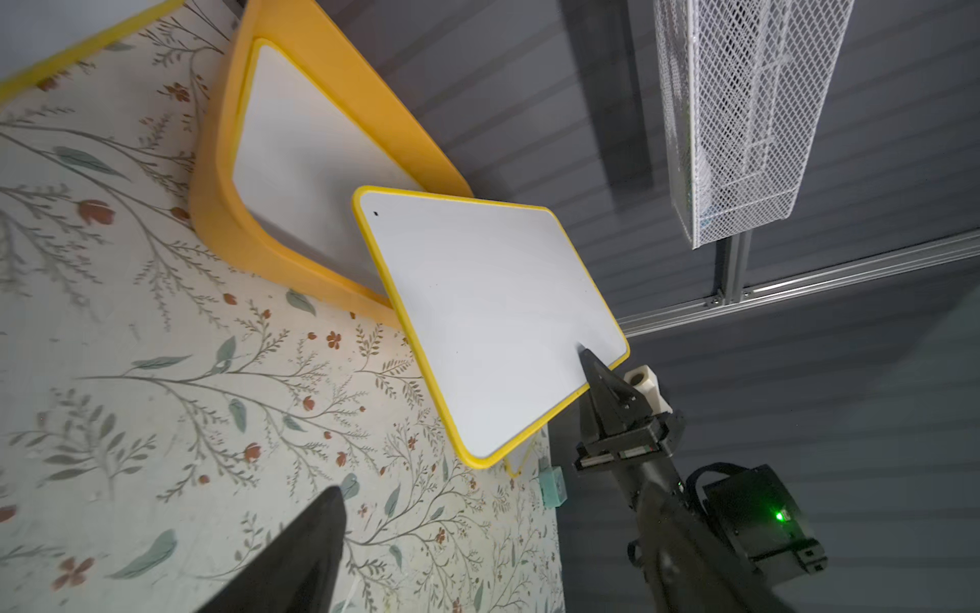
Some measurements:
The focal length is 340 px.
distance, fingertips to the whiteboard at x=495, y=297: 8.2 inches
